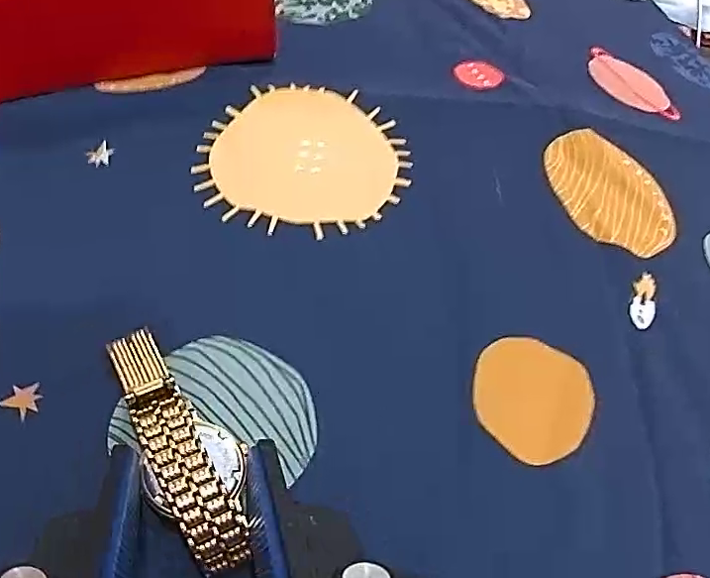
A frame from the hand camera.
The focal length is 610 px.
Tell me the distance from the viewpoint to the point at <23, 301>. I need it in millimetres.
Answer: About 155 millimetres
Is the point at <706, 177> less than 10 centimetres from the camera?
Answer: No
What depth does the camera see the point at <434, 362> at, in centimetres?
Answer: About 15.5 centimetres
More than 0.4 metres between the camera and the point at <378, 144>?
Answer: No
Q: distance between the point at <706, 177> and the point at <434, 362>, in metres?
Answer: About 0.156 metres
